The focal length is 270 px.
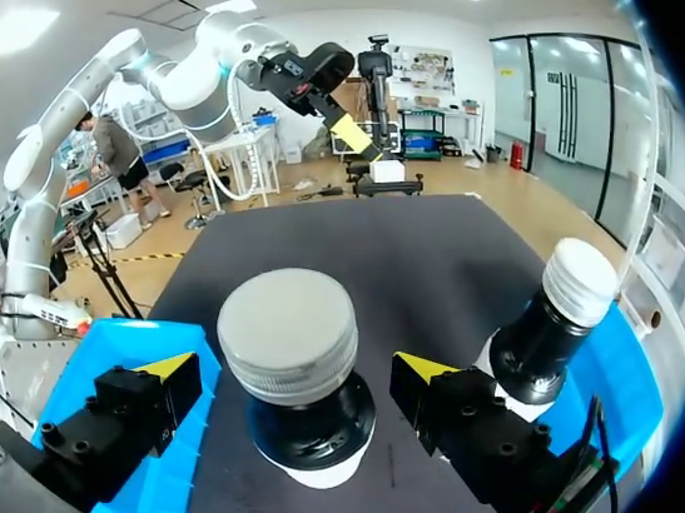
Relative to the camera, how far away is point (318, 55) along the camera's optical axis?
0.261m

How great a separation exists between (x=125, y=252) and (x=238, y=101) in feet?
9.372

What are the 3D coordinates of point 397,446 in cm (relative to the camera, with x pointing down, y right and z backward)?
(16.8, 5.6, -19.0)

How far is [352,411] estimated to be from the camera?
93mm

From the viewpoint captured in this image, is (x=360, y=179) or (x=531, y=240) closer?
(x=531, y=240)

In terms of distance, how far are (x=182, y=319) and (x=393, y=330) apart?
288 millimetres

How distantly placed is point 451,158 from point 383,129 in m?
2.074

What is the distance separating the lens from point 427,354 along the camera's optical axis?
272 millimetres

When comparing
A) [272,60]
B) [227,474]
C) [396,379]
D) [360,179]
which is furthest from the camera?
[360,179]

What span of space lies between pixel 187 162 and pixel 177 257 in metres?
2.388

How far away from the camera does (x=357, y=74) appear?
3.425m

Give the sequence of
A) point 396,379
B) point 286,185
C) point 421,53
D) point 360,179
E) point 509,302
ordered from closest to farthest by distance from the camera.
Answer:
point 396,379
point 509,302
point 360,179
point 286,185
point 421,53

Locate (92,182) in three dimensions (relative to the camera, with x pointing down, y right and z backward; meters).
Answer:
(-0.909, -2.790, -1.904)

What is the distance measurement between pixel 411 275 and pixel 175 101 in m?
0.447

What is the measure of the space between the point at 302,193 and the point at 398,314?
100.74 inches

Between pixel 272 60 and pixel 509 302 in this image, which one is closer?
pixel 272 60

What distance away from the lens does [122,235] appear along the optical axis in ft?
6.562

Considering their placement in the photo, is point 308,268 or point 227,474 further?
point 308,268

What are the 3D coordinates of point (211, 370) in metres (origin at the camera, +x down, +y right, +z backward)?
(0.119, -0.133, -0.231)

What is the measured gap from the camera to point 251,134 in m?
1.986

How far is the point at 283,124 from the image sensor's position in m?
3.756

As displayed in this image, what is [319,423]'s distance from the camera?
83 mm

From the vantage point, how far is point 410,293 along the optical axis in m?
0.355
